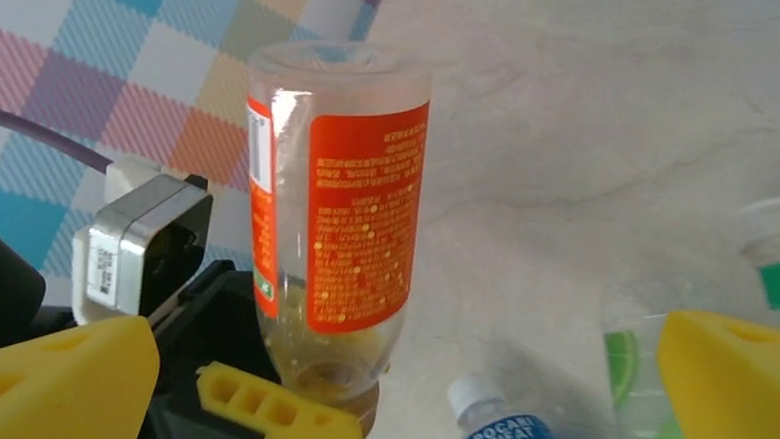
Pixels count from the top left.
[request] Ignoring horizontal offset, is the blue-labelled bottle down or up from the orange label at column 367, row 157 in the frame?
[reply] down
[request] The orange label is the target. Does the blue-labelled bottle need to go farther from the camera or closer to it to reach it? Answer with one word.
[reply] closer
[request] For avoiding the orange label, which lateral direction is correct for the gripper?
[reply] right
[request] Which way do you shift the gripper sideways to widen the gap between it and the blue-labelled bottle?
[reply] left
